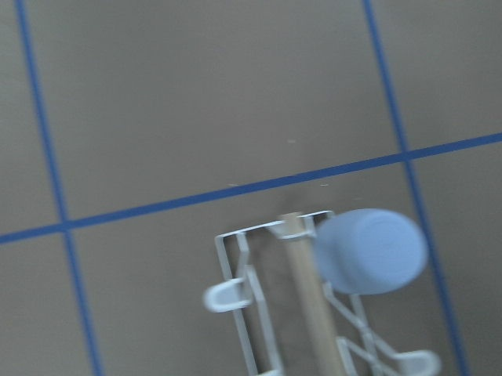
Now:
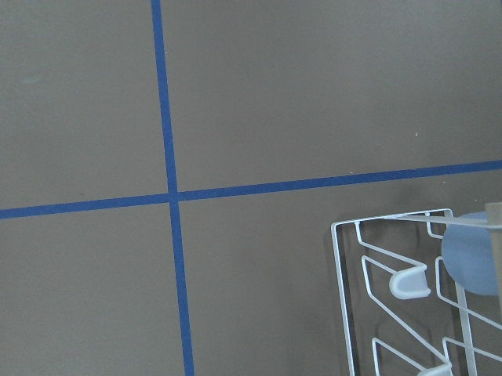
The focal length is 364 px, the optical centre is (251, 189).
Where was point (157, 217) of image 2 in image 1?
[51, 247]
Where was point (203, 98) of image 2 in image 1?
[85, 129]
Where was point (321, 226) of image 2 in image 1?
[209, 240]
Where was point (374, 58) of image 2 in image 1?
[246, 73]
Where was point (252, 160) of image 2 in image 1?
[137, 184]
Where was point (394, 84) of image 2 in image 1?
[268, 96]
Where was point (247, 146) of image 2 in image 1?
[131, 170]
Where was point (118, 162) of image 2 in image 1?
[10, 199]
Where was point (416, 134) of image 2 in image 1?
[293, 141]
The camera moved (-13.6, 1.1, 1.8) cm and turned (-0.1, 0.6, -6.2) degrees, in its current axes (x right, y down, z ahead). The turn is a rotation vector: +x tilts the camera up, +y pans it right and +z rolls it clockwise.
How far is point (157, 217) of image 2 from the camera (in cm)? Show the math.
In image 1: (51, 247)
Lens distortion: small
Corrected for the turn = (51, 247) rotated by (0.1, -0.6, 6.2) degrees = (41, 224)
Parallax in x = 41 - 157 = -116 px
Pixels from centre = 41 - 251 = -210 px
Depth = (focal length × move right - pixels from centre × move ahead) / parallax = (364 × (-13.6) - (-210) × 1.8) / (-116) = (-4950.4 - (-378)) / (-116) = -4572.4 / (-116) = 39.4 cm
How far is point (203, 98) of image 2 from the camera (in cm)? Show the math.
In image 1: (85, 129)
Lens distortion: small
Corrected for the turn = (85, 129) rotated by (0.1, -0.6, 6.2) degrees = (88, 110)
Parallax in x = 88 - 203 = -115 px
Pixels from centre = 88 - 251 = -163 px
Depth = (focal length × move right - pixels from centre × move ahead) / parallax = (364 × (-13.6) - (-163) × 1.8) / (-115) = (-4950.4 - (-293.4)) / (-115) = -4657 / (-115) = 40.5 cm
